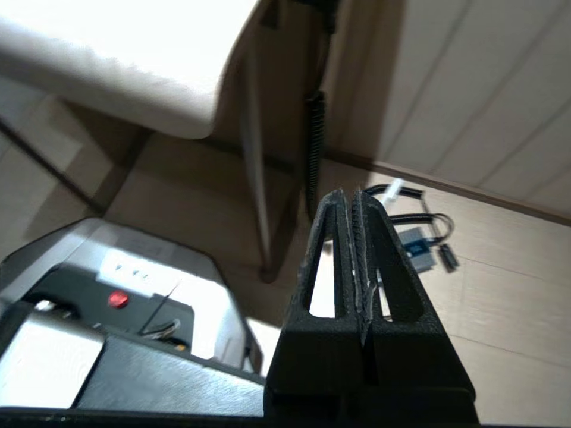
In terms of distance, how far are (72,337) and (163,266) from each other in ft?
1.58

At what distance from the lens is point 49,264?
2.370 ft

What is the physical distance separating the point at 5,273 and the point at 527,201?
1.19 m

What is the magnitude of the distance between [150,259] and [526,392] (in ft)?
3.05

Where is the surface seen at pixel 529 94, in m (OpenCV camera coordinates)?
(0.433, -0.213, 0.651)

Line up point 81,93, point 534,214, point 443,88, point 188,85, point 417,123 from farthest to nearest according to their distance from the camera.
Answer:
point 534,214 > point 417,123 > point 443,88 > point 81,93 > point 188,85

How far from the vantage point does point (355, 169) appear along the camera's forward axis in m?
1.10

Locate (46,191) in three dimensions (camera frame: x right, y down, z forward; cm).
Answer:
(-64.3, -6.0, 109.1)

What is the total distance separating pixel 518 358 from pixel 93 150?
129.6cm

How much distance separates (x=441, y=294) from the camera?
989 mm

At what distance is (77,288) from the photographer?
709 millimetres

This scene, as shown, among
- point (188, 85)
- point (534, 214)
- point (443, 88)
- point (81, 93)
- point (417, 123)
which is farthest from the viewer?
point (534, 214)

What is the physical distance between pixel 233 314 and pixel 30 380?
0.48 metres

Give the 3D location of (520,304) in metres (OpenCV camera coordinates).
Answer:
(0.620, 0.239, 0.971)

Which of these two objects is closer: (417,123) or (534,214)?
(417,123)

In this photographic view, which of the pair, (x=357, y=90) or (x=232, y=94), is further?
(x=357, y=90)

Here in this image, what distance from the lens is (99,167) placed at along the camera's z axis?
115.1cm

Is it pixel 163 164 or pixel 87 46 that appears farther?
pixel 163 164

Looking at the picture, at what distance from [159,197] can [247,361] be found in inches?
22.90

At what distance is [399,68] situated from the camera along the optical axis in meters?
0.69

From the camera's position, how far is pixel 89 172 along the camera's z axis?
1.15 m

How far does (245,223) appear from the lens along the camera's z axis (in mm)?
1099

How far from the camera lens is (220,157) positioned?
1.17 metres
